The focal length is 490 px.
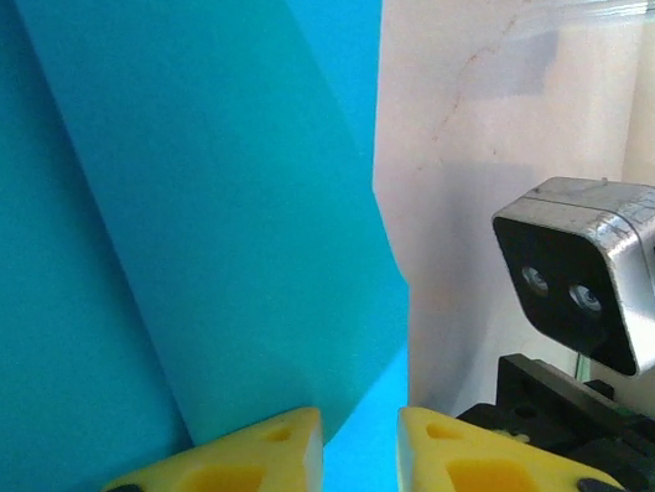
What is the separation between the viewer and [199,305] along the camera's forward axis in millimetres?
70

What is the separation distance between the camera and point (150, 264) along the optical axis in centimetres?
6.4

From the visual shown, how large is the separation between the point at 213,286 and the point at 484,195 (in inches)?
5.45

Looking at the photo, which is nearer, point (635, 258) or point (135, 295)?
point (135, 295)

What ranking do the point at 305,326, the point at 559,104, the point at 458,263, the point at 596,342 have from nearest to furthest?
the point at 305,326 < the point at 596,342 < the point at 458,263 < the point at 559,104

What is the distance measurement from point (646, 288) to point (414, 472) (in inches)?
2.81

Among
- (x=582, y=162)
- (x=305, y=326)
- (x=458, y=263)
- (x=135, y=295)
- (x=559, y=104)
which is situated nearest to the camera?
(x=135, y=295)

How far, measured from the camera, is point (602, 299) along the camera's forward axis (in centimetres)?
10.9

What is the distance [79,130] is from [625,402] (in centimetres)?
15.5

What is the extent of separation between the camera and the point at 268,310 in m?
0.080

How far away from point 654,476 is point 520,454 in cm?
6.6

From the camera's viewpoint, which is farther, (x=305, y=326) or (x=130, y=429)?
(x=305, y=326)

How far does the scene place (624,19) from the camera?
45.7cm

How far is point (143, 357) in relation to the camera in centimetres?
6.6

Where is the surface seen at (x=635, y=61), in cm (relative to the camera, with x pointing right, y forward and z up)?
(38.4, 58.6, 23.0)

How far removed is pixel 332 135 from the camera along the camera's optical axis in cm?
8.7

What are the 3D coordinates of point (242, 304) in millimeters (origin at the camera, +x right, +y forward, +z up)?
(-13, 76, -9)

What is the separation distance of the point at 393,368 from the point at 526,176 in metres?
0.159

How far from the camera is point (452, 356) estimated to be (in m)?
0.176

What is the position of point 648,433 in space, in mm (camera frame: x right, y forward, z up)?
(87, 127, -51)

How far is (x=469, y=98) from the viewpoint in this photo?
15.9 centimetres

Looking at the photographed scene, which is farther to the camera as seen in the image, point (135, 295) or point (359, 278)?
point (359, 278)
